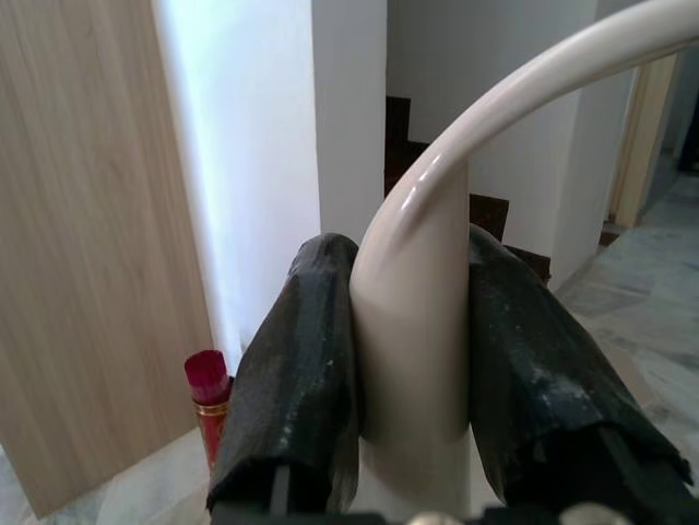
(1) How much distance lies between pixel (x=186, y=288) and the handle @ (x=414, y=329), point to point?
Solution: The handle @ (x=414, y=329) lies at a distance from pixel (x=186, y=288) of about 38.7in.
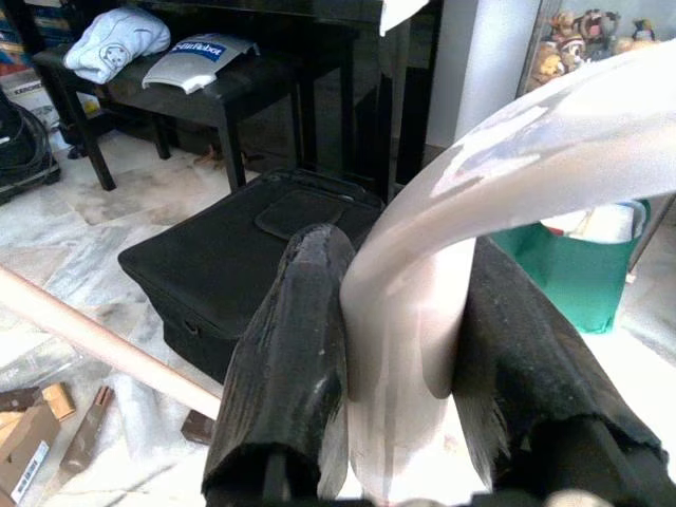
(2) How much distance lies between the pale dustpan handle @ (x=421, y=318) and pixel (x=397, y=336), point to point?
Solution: Pixel (x=397, y=336) lies at a distance from the pale dustpan handle @ (x=421, y=318) of about 0.2in.
